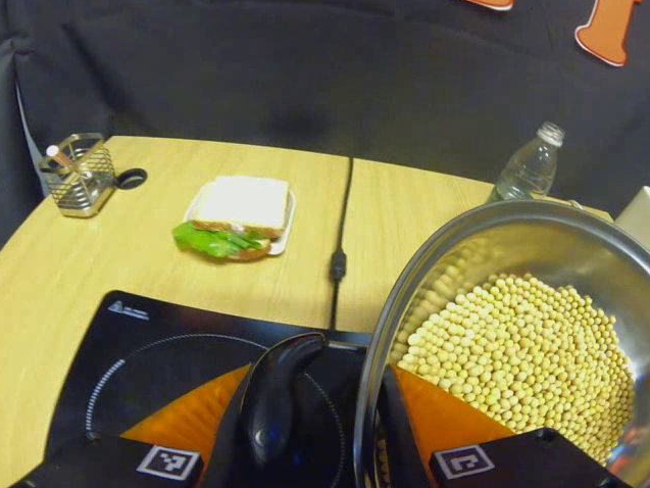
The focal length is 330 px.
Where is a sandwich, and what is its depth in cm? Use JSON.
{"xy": [230, 230], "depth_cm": 36.4}
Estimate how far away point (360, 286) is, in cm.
37.3
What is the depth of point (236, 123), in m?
0.593
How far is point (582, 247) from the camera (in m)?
0.186
